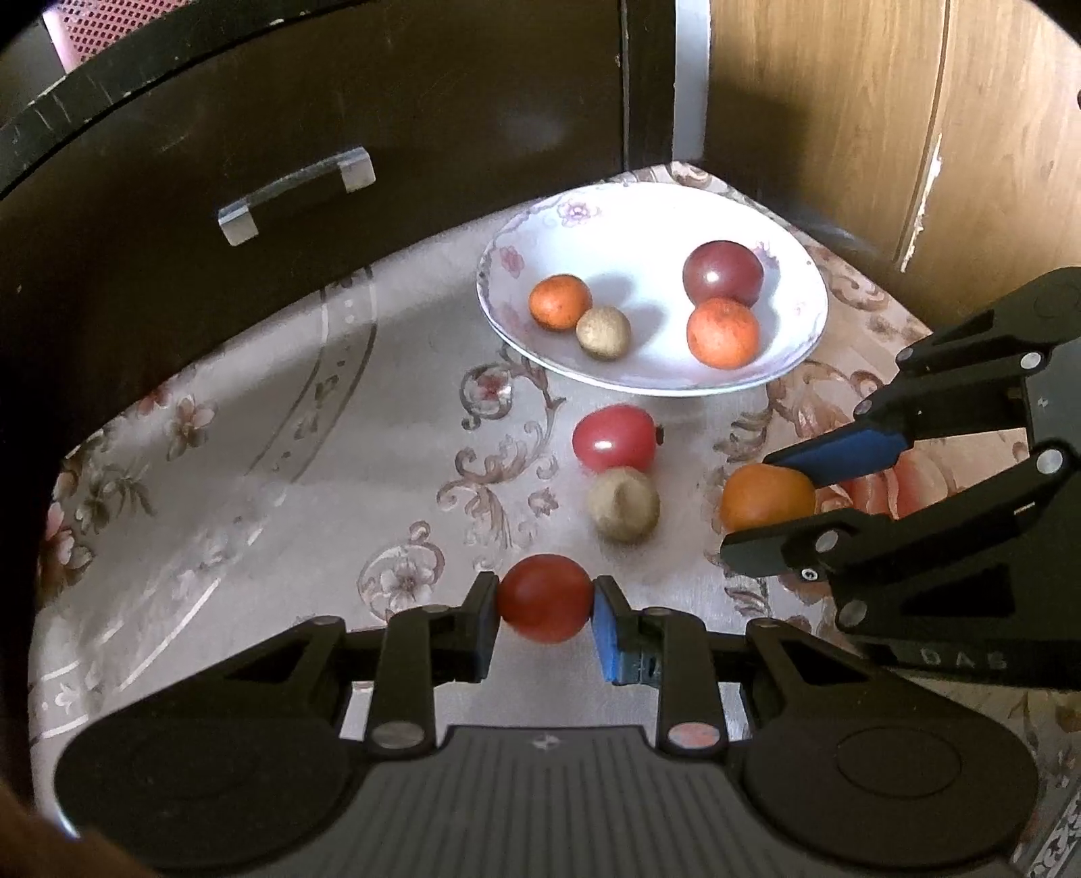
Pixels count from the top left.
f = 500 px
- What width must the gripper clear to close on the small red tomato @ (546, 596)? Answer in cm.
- Probably around 2.7 centimeters.
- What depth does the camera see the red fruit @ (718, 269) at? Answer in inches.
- About 8.2 inches.
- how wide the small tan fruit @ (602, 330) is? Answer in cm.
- Around 2.4 centimeters across.
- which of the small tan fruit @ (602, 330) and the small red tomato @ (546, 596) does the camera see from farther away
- The small tan fruit is the farther one.
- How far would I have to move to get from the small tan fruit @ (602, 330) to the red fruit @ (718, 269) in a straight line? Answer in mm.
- They're about 63 millimeters apart.
